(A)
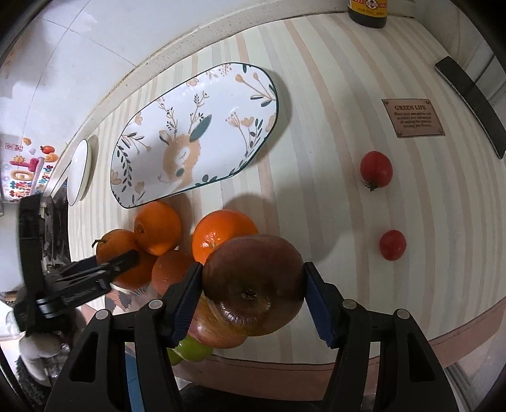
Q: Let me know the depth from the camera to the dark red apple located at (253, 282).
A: Its depth is about 9.2 cm.
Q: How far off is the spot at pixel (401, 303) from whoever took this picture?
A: I'd estimate 13.8 cm.
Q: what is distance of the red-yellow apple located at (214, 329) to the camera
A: The depth is 14.3 cm.
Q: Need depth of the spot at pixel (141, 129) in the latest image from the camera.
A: Roughly 25.8 cm.
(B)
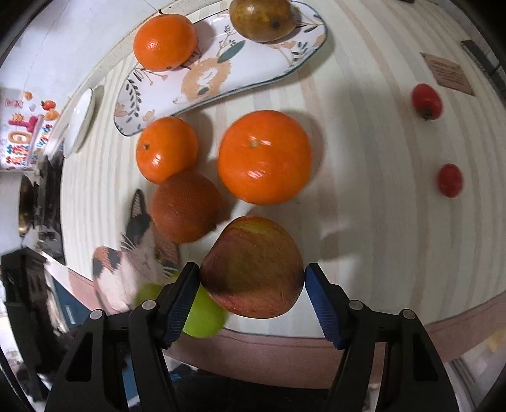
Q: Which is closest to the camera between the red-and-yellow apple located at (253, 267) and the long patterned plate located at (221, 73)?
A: The red-and-yellow apple is in front.
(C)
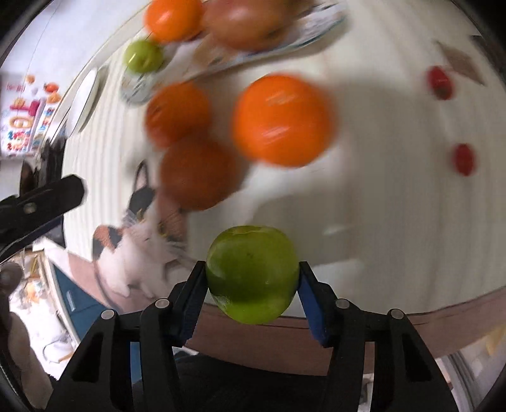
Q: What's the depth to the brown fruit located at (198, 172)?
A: About 11.8 cm.
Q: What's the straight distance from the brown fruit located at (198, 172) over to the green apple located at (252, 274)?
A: Approximately 7.0 cm.
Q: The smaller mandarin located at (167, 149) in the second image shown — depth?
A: About 13.8 cm.
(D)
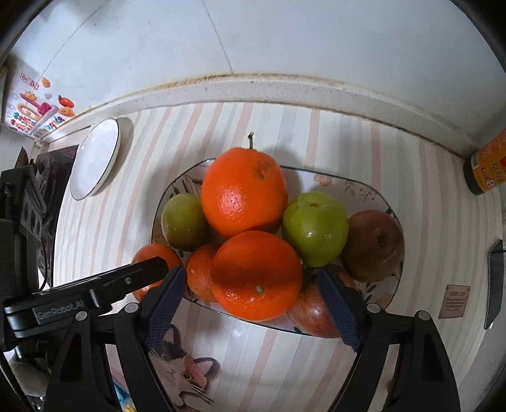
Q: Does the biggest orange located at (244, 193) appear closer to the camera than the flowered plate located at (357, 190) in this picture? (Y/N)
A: Y
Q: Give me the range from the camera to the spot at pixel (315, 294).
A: The depth is 12.7 cm.
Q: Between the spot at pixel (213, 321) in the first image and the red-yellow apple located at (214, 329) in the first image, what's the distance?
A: Best guess: 0.9 cm.
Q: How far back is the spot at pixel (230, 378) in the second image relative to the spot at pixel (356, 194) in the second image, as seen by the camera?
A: About 4.2 cm further away.
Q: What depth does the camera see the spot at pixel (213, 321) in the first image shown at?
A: 14.4 cm or so.
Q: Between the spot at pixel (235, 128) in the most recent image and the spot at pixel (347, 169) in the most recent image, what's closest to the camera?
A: The nearer one is the spot at pixel (347, 169) in the most recent image.
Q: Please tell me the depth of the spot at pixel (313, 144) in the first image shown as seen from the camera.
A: About 17.8 cm from the camera.
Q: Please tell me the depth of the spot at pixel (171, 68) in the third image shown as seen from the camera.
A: 17.0 cm, roughly.
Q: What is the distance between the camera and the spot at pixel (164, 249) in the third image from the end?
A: 19.4 cm.
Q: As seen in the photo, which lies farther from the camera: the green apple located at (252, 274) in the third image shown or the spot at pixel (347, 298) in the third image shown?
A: The spot at pixel (347, 298) in the third image shown is further.
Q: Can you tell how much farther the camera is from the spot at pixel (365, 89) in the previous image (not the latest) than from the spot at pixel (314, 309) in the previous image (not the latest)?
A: 3.6 cm, approximately.
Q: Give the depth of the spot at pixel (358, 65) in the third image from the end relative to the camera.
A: Depth: 12.1 cm.
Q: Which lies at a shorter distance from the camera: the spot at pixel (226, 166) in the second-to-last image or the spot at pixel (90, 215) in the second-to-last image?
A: Pretty sure it's the spot at pixel (226, 166) in the second-to-last image.
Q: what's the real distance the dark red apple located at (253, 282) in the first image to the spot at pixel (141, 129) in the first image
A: approx 29.8 cm
